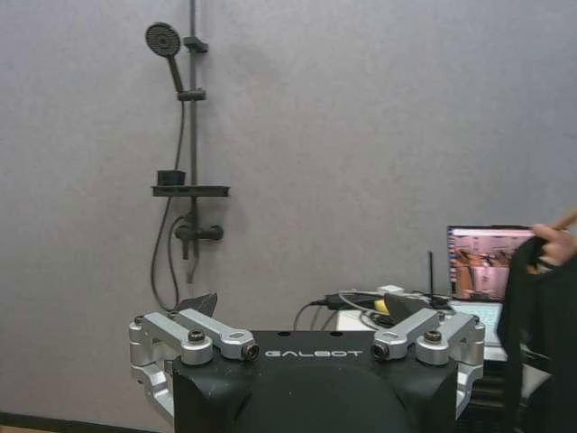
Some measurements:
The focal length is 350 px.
- closest to lens, pixel (373,52) or pixel (46,32): Pixel (373,52).
- pixel (392,179) depth value: 1.27 m.
- pixel (81,354) distance from pixel (46,32): 1.40 m.
- pixel (329,153) distance from viewpoint: 1.30 m.
- pixel (163,289) z distance from camera: 1.46 m.
- distance between pixel (373,52) and pixel (163,289): 1.22 m.
- pixel (81,354) distance from lens: 1.56 m.
